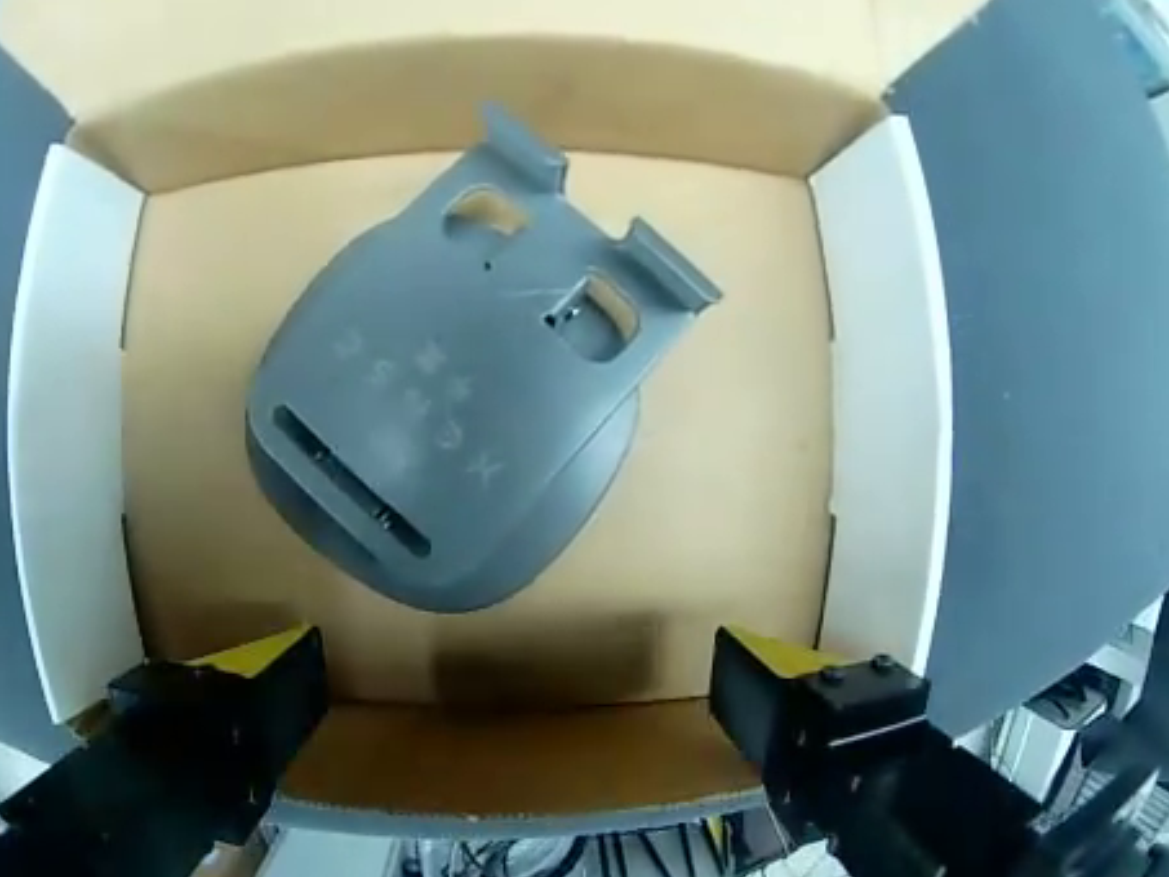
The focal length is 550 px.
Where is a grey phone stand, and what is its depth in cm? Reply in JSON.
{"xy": [445, 434], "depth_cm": 10.4}
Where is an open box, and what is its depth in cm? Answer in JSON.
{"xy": [83, 460], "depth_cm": 10.7}
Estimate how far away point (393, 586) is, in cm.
10.9
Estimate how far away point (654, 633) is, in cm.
12.7
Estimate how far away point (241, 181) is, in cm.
12.0
